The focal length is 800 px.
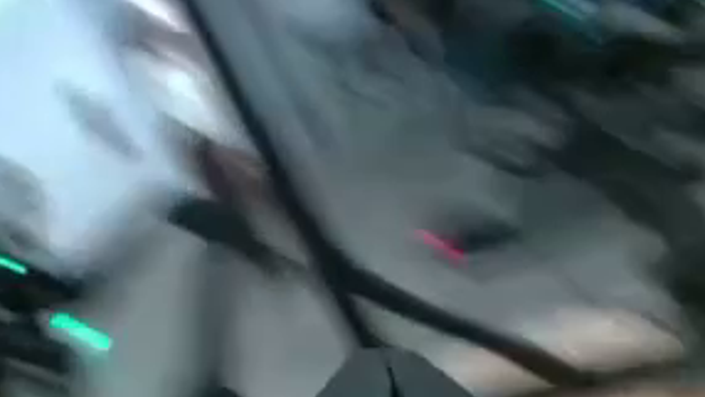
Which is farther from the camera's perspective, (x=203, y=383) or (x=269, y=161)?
(x=203, y=383)

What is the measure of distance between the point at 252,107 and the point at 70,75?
2.804 metres

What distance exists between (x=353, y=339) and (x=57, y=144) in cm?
275.5

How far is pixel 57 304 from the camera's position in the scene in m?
3.366

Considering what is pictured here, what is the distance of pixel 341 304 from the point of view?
2.968 feet

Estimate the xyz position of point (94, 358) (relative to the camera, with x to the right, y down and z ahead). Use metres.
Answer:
(-1.122, 0.697, 3.407)

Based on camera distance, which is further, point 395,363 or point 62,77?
point 62,77

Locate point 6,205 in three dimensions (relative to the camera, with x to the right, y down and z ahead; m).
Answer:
(-1.454, 0.032, 3.301)

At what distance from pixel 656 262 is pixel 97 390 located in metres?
3.046

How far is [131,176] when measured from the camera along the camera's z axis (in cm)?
343.3

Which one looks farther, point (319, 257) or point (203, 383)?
point (203, 383)

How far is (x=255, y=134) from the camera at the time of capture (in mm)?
806

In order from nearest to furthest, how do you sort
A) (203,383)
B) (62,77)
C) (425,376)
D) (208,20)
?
(425,376) < (208,20) < (203,383) < (62,77)

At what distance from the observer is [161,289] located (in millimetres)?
3485

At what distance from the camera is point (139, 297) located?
3.460 metres

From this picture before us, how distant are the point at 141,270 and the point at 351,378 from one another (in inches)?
137.95

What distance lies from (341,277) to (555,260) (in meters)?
1.402

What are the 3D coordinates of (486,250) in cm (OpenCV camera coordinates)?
(38.9, 15.4, 235.5)

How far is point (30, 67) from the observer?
10.838ft

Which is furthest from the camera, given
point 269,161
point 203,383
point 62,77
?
point 62,77

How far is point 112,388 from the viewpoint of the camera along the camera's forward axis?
342.7 cm

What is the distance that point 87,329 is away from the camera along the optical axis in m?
3.409

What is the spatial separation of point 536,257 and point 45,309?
2.164m
